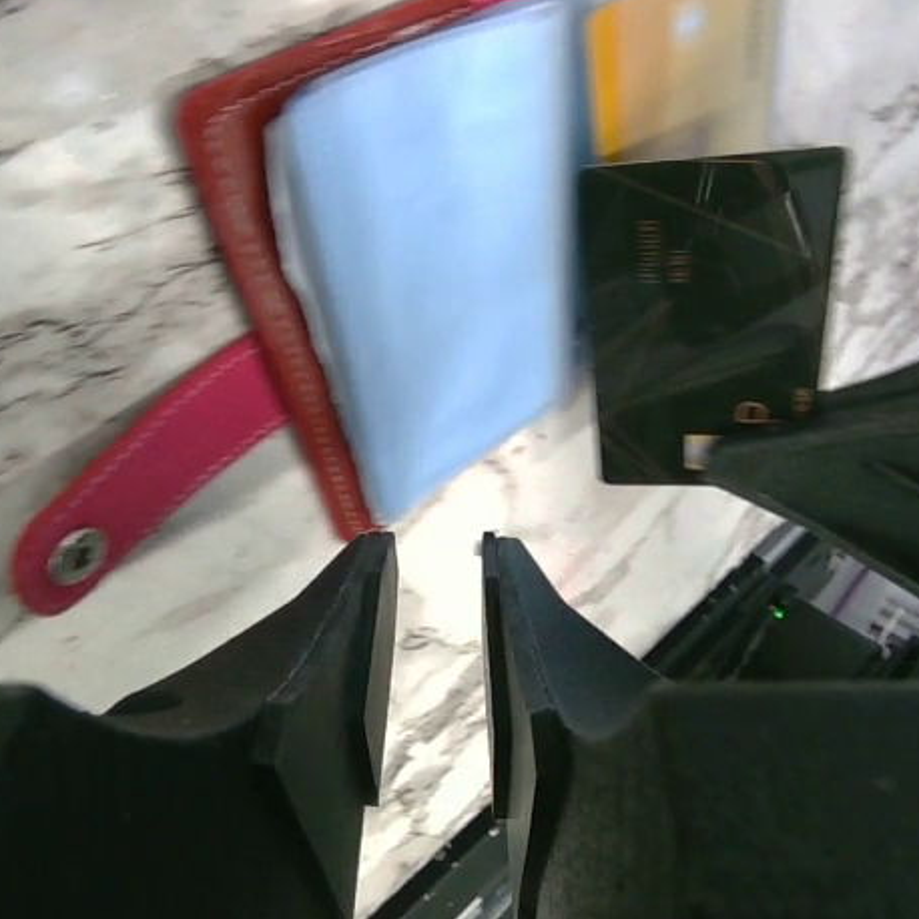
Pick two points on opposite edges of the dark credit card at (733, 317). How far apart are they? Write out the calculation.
Actual size ≈ 5.2 cm
Edge pixels: (590, 329), (824, 310)
Size in pixels = √((824 - 590)² + (329 - 310)²) = 235 px
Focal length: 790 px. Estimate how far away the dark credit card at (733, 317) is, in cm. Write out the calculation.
Distance from the camera = focal length × actual size / size in pixels = 790 × 5.2 / 235 = 17.5 cm
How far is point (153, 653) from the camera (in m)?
0.16
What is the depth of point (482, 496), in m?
0.22
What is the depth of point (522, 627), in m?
0.10
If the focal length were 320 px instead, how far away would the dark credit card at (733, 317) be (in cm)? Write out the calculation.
Distance from the camera = focal length × actual size / size in pixels = 320 × 5.2 / 235 = 7.1 cm
